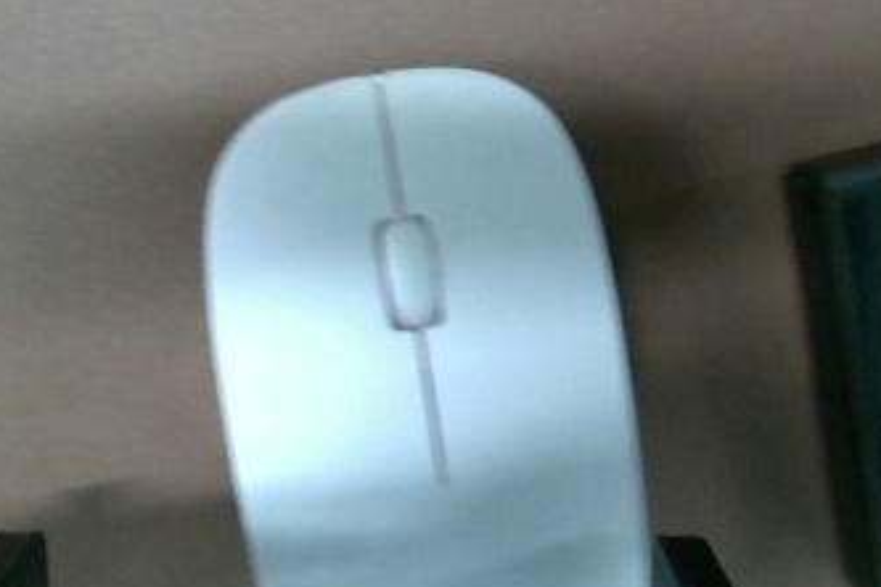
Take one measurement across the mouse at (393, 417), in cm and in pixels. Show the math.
True size ≈ 6.0 cm
Opposite edges: (227, 441), (630, 383)
Size in the image = √((630 - 227)² + (441 - 383)²) = 407 px
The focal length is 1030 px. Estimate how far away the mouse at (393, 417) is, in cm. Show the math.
Distance from the camera = focal length · true size / size in the image = 1030 · 6.0 / 407 = 15.2 cm
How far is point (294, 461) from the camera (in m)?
0.149
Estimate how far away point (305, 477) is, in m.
0.149
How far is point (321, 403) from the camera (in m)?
0.147
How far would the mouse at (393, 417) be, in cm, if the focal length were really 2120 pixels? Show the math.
Distance from the camera = focal length · true size / size in the image = 2120 · 6.0 / 407 = 31.3 cm
